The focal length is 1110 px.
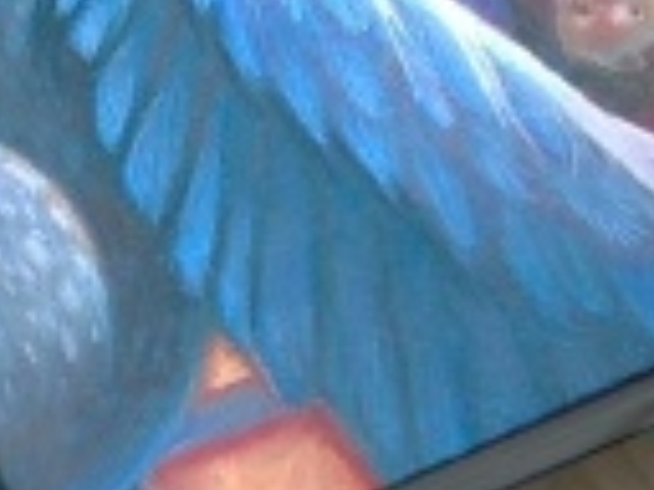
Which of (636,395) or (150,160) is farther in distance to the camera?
(150,160)

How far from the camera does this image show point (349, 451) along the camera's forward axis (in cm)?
10.8

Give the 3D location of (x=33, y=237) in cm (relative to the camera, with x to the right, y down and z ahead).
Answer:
(-3.4, -0.1, 12.5)

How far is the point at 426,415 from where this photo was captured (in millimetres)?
109

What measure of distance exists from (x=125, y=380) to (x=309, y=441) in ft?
0.069

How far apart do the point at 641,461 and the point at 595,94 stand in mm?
68

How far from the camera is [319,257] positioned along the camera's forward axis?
4.65 inches

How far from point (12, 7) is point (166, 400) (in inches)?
2.30

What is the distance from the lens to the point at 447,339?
0.112 metres

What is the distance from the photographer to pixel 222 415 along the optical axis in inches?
4.40

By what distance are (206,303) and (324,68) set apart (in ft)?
0.102

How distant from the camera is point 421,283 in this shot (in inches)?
4.54

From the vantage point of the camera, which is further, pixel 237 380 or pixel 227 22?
pixel 227 22

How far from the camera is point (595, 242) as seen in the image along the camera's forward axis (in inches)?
4.50

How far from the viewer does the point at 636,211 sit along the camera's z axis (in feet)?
0.378

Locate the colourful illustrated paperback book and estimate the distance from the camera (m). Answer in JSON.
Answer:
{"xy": [130, 119], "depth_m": 0.130}

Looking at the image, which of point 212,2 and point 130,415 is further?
point 212,2

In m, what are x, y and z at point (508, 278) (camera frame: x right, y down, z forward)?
(0.018, 0.004, 0.114)
